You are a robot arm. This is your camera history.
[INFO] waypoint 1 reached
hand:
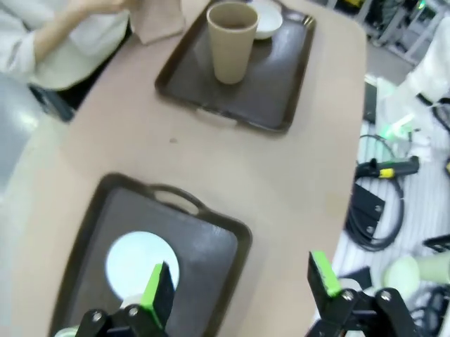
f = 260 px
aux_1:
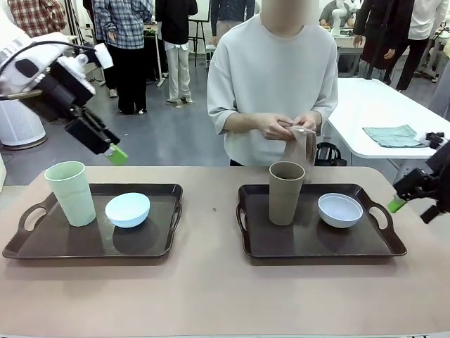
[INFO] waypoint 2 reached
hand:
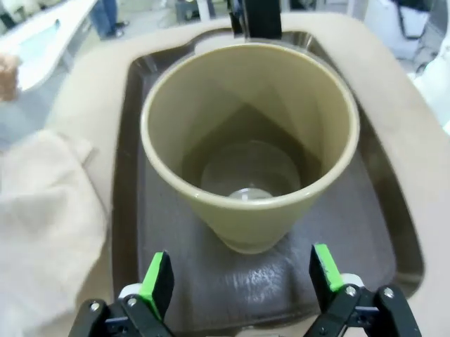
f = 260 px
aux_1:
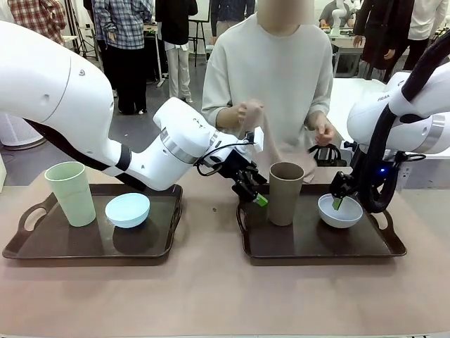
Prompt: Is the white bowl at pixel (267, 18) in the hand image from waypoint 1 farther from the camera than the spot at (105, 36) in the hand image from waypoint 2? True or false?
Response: False.

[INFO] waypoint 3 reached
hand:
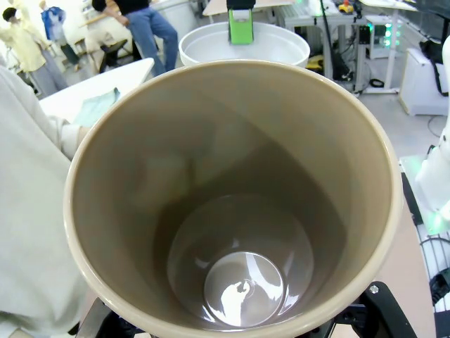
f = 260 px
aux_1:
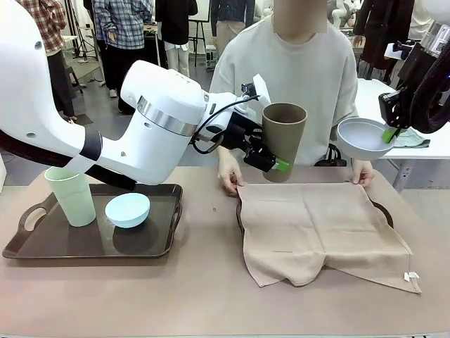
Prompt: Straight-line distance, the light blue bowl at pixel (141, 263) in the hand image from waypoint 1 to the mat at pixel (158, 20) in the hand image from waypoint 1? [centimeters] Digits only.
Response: 50.5

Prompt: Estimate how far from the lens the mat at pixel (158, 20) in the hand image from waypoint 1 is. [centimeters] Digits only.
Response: 50.1

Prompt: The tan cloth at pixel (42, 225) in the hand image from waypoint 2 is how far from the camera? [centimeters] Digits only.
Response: 25.7

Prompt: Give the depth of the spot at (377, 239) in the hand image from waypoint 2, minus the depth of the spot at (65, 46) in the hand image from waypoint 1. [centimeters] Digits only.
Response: -25.6

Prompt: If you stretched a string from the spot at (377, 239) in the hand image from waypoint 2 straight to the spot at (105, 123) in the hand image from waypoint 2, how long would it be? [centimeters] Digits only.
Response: 36.1

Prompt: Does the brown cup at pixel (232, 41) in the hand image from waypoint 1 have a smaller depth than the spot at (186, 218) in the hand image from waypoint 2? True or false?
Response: False.

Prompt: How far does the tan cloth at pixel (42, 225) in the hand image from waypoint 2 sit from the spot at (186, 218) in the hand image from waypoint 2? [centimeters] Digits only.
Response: 19.0

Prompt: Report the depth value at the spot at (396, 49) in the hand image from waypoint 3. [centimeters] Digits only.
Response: 226.4

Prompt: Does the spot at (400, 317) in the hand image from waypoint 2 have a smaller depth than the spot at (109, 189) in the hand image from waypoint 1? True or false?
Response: True.

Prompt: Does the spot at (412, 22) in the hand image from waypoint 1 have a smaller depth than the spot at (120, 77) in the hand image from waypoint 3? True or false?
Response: False.

